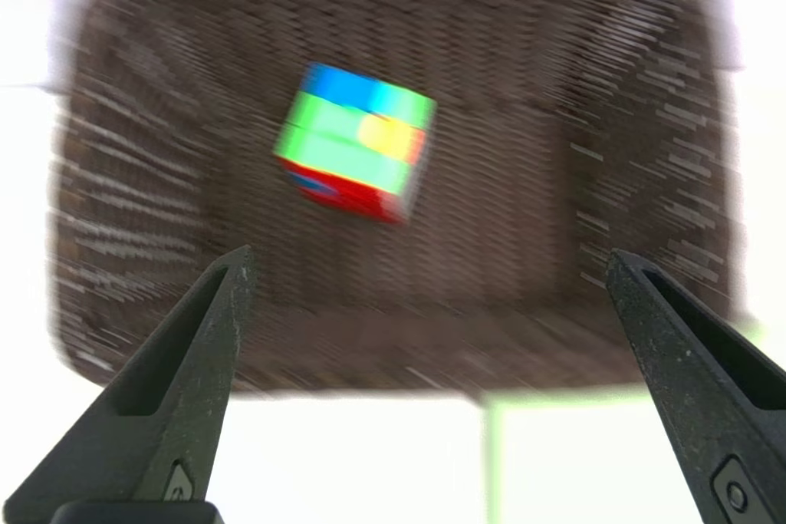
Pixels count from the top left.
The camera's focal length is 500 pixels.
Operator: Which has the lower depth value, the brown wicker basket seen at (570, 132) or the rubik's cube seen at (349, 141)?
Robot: The rubik's cube.
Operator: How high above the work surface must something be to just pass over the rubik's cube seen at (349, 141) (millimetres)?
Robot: Roughly 75 mm.
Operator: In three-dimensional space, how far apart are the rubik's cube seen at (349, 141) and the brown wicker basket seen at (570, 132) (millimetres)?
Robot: Roughly 149 mm.
